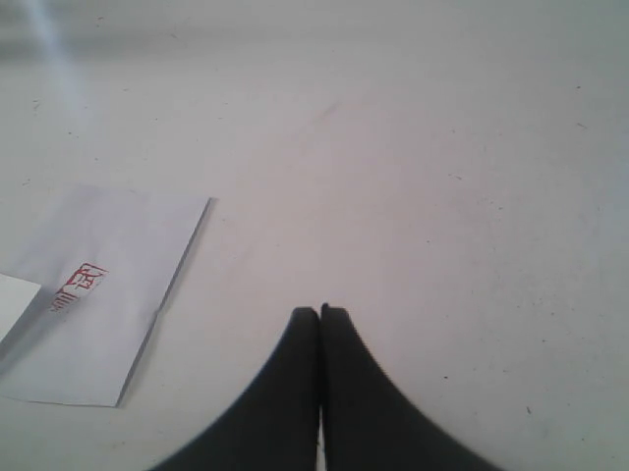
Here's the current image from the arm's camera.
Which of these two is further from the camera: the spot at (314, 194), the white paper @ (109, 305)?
spot at (314, 194)
